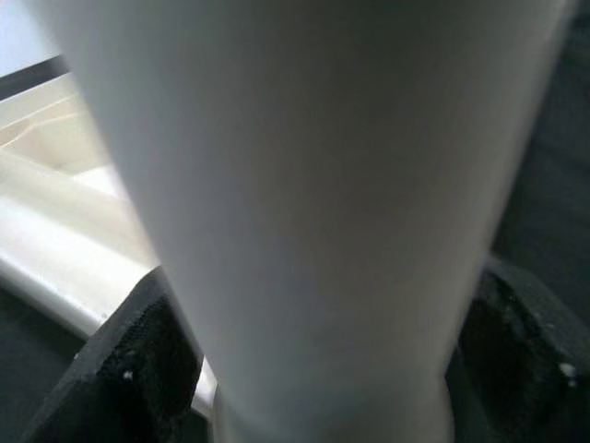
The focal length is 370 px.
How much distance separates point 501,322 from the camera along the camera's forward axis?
0.219 feet

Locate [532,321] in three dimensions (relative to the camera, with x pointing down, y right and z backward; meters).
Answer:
(0.018, 0.041, -0.064)

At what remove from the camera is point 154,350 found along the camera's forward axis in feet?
0.210

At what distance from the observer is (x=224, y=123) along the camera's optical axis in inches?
1.78

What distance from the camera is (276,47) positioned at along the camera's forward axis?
4.0 cm

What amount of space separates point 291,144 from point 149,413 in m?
0.054

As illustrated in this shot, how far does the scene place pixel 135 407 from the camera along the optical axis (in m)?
0.063

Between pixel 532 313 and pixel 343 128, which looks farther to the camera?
pixel 532 313

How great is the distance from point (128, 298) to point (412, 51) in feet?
0.215

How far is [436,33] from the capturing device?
0.043 m

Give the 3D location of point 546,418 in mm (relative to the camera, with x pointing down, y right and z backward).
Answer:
(32, 41, -60)

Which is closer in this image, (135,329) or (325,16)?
(325,16)

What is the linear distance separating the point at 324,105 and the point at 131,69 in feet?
0.095

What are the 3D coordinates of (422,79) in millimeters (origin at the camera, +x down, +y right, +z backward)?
(-16, 15, -44)

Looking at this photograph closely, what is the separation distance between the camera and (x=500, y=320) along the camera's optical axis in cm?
6.7

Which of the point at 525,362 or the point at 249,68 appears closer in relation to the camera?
the point at 249,68

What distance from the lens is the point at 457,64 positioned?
0.049m

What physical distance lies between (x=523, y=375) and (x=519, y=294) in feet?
0.045

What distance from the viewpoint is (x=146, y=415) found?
0.065m
